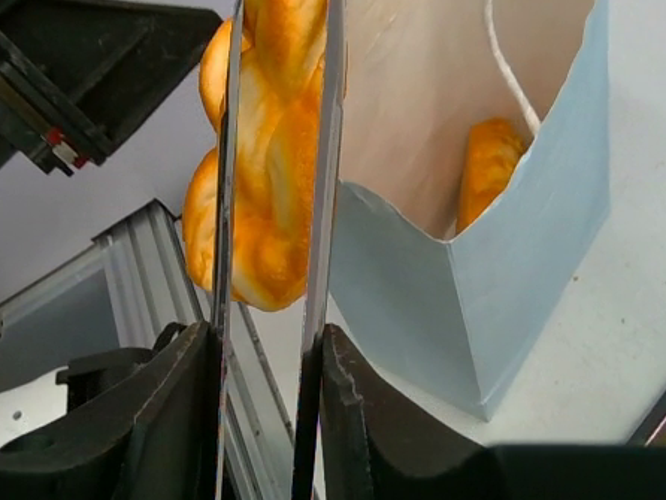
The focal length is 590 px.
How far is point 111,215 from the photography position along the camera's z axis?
684mm

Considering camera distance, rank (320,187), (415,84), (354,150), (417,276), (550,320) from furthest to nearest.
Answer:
(550,320) > (415,84) > (354,150) > (417,276) > (320,187)

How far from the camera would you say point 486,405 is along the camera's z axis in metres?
0.410

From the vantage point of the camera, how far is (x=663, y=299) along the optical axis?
442 millimetres

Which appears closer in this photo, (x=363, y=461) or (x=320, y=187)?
(x=363, y=461)

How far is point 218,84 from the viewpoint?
164 mm

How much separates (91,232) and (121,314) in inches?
4.99

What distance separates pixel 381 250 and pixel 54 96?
0.151 meters

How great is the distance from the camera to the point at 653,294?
0.446m

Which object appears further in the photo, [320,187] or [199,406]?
[320,187]

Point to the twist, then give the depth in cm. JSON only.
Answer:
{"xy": [269, 132], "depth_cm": 15.3}

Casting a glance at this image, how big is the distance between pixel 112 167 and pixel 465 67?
397 mm

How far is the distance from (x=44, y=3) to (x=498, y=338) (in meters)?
0.283

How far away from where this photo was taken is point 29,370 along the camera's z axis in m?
0.633

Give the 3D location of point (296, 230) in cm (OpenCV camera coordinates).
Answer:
(-1.0, -0.5, 15.8)

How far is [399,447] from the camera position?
0.074 metres

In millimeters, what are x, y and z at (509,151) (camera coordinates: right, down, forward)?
(115, -64, 394)

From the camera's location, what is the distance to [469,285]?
0.857ft

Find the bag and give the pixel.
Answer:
[515, 251]
